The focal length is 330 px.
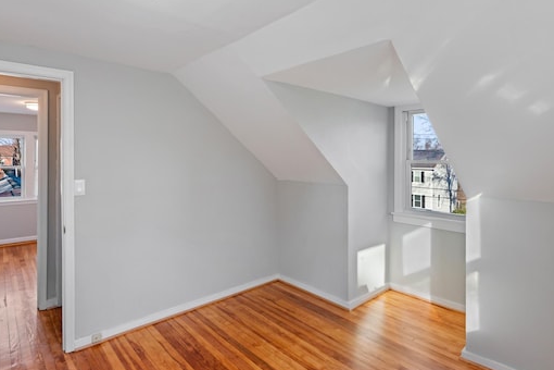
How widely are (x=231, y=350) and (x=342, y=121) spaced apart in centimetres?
226

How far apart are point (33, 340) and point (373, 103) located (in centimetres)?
388

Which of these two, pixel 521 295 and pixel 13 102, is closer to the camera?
pixel 521 295

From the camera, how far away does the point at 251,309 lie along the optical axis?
3.28 m

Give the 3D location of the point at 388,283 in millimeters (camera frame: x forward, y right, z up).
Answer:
(3877, 1264, -1124)

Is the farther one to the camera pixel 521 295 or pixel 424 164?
pixel 424 164

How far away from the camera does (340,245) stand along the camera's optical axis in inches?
134

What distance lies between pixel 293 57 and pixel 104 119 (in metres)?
1.61

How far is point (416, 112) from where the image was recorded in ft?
12.0

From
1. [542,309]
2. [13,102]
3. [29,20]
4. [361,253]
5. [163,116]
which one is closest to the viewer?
[29,20]

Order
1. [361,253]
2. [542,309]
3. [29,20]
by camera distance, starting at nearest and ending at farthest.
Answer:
1. [29,20]
2. [542,309]
3. [361,253]

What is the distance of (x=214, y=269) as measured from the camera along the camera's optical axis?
136 inches

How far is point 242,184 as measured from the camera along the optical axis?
3636 millimetres

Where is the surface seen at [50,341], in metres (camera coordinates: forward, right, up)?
(2.58, -1.85, -1.27)

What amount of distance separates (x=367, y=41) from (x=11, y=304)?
4.04m

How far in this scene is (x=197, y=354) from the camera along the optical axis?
8.20ft

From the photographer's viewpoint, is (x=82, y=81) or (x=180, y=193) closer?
(x=82, y=81)

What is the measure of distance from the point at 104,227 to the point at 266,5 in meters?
2.09

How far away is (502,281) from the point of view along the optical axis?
2.41 metres

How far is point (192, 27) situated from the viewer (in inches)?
77.2

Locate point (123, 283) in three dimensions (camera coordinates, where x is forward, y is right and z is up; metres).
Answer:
(2.75, -1.33, -0.85)

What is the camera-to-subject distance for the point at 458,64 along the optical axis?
163 centimetres

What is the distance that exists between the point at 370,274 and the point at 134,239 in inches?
96.7
